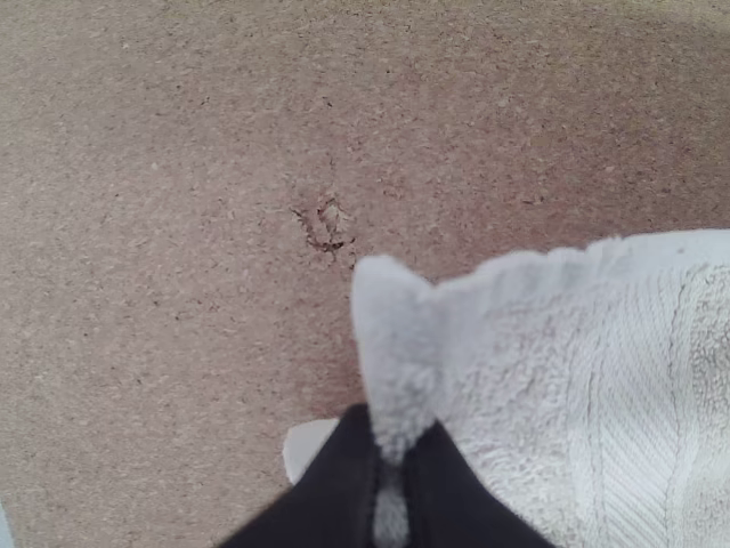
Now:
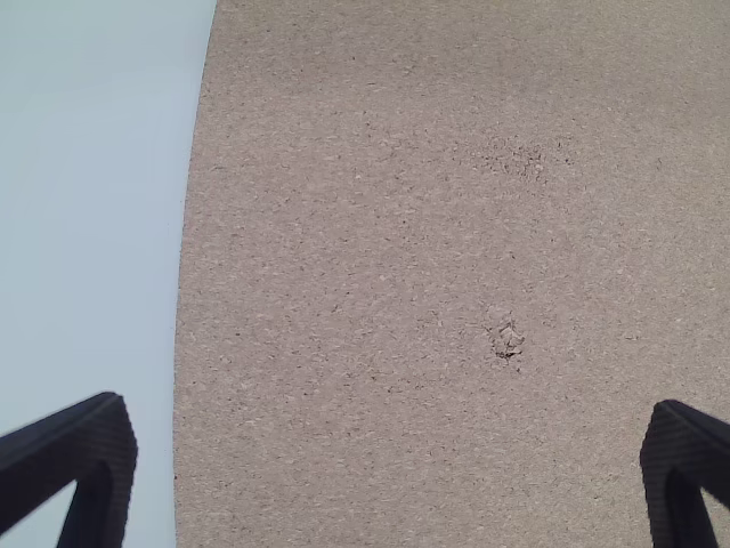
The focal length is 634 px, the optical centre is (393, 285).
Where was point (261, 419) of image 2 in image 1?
[48, 373]
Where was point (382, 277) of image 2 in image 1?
[155, 166]
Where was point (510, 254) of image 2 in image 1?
[324, 100]
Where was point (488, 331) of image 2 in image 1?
[300, 215]
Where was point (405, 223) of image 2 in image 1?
[179, 89]
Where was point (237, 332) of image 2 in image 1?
[14, 269]
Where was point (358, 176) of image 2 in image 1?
[124, 47]
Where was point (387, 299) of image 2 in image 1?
[161, 194]
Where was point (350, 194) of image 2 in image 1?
[115, 72]
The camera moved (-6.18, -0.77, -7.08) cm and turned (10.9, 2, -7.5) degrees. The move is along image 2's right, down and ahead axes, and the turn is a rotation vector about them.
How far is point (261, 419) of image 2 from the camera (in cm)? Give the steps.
In image 1: (48, 373)
Lens distortion: too large to triangulate
Depth by eye ≈ 21.3 cm
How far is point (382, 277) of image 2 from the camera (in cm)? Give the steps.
In image 1: (155, 166)
Lens distortion: too large to triangulate
Depth by eye ≈ 22.5 cm
